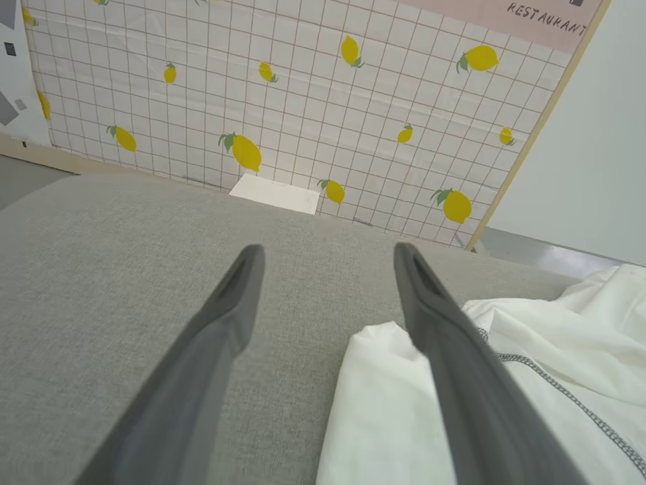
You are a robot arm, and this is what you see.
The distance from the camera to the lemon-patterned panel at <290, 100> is 77.3 centimeters.
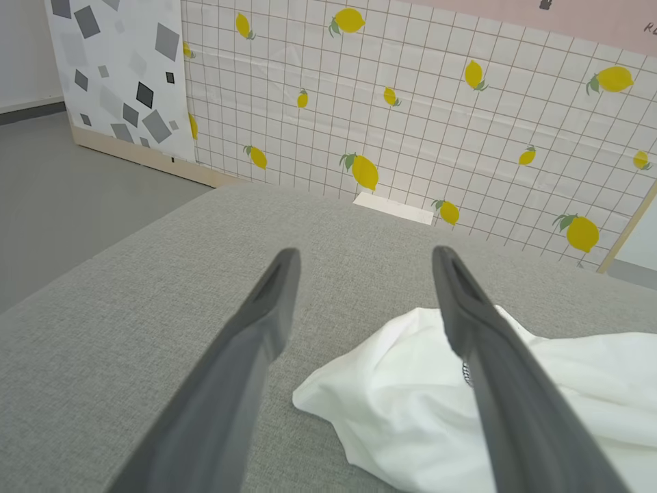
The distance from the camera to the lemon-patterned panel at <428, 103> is 77.4 centimeters.
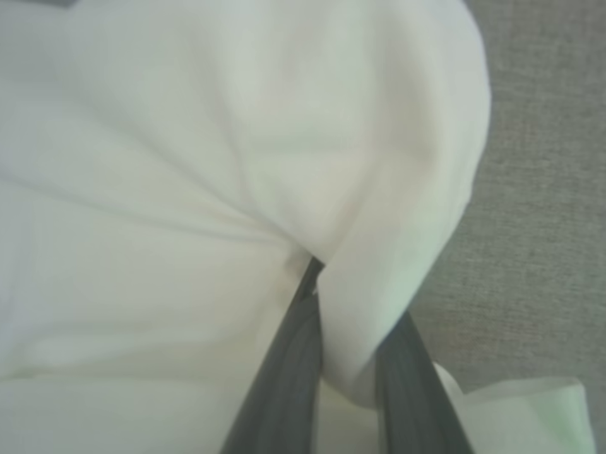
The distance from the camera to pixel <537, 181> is 8.7 centimeters.
